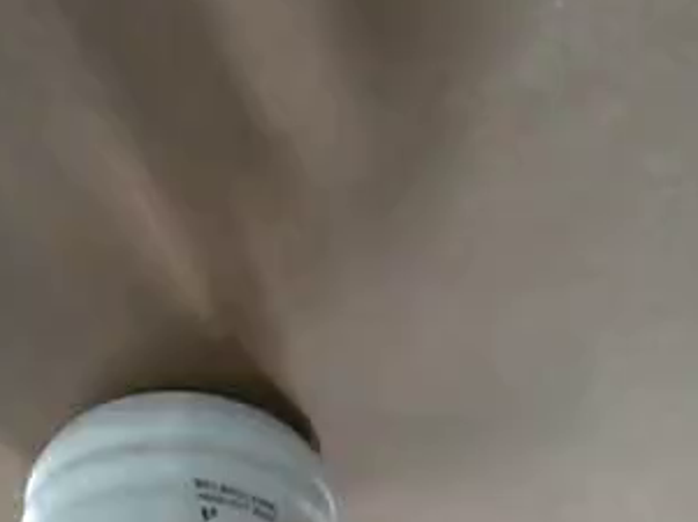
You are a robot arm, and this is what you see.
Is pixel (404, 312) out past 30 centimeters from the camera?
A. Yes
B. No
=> B. No
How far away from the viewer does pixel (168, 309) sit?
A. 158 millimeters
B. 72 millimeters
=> A. 158 millimeters
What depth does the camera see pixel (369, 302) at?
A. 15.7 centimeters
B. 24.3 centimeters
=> A. 15.7 centimeters
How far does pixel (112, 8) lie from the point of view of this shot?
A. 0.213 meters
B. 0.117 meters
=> B. 0.117 meters
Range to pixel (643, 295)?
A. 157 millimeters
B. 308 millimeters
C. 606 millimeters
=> A. 157 millimeters
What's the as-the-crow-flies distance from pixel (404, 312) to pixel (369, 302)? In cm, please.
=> 0.6 centimeters
